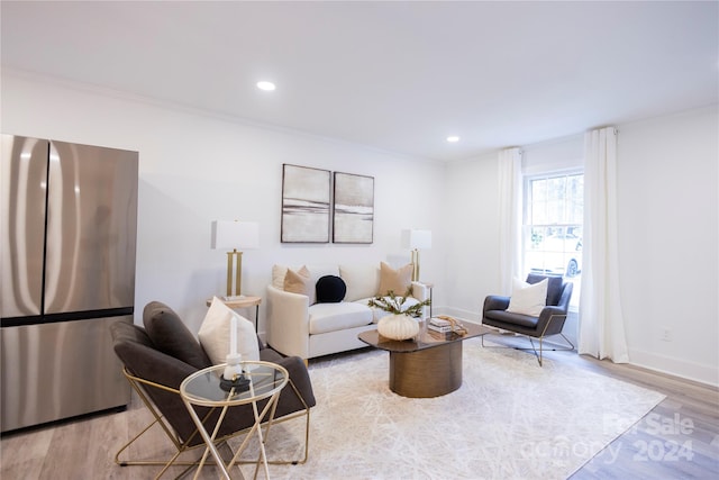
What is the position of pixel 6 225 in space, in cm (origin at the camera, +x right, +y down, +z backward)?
(-229, -9, -226)

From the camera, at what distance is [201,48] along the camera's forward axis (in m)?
2.53

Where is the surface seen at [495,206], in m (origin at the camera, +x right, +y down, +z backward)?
(2.08, -0.51, -5.31)

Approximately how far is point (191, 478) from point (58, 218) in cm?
194

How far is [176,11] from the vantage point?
2.13 m

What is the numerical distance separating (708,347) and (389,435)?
11.0ft

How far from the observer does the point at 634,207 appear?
390cm

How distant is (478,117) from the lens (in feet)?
12.6

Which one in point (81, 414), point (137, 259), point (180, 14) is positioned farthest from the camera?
point (137, 259)

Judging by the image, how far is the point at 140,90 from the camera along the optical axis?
3268 millimetres

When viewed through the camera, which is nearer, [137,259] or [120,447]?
[120,447]

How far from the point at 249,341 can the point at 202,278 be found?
2.03 m

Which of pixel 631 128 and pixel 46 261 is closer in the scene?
pixel 46 261

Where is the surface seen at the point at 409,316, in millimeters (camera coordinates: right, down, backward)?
(428, 654, -2984)

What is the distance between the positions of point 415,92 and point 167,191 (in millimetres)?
2649

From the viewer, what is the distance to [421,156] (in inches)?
224

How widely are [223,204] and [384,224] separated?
7.87 ft

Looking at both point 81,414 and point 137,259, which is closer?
point 81,414

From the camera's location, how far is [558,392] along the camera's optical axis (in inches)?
119

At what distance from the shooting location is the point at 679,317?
3.58m

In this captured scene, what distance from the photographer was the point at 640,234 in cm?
384

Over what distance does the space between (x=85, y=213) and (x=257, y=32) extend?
177 centimetres

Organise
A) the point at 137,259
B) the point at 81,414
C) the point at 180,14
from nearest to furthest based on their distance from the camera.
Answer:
the point at 180,14 < the point at 81,414 < the point at 137,259
